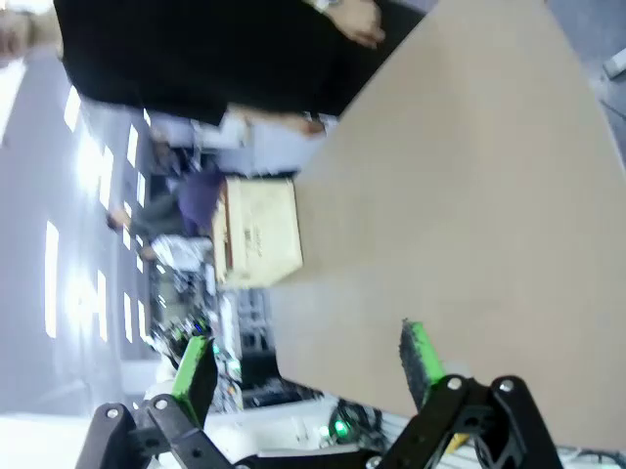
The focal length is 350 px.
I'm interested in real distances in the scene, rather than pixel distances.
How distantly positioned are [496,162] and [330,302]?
53.4 centimetres

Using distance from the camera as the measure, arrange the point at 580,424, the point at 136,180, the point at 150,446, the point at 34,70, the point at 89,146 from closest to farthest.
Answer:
the point at 150,446 → the point at 580,424 → the point at 34,70 → the point at 89,146 → the point at 136,180

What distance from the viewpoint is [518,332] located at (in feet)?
1.130

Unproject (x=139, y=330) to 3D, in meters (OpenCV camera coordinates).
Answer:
(-2.997, 1.527, 5.423)

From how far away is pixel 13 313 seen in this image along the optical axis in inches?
73.06

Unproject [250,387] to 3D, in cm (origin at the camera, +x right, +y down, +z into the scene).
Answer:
(-72.4, 168.7, 380.3)

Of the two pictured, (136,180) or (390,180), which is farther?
(136,180)

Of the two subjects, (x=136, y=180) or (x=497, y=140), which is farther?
(x=136, y=180)

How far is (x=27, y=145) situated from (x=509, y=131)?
123.22 inches

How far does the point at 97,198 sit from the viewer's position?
4.171m

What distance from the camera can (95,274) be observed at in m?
3.993

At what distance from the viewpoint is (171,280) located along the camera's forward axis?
572.2cm

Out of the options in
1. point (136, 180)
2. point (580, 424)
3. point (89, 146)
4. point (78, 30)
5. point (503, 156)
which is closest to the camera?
point (580, 424)

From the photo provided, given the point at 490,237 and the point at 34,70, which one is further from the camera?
the point at 34,70

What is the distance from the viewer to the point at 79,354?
317.4 cm

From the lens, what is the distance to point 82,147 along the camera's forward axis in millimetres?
3487

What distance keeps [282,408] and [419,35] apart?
2.242 metres

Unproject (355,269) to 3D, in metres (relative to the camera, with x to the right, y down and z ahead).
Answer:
(0.085, 0.054, 0.703)

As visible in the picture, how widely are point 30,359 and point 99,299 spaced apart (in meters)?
2.152

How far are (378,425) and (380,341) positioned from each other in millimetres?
400

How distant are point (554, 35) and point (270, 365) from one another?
4.075 m

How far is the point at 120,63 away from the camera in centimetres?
63.5

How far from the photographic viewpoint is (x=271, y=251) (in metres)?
0.953
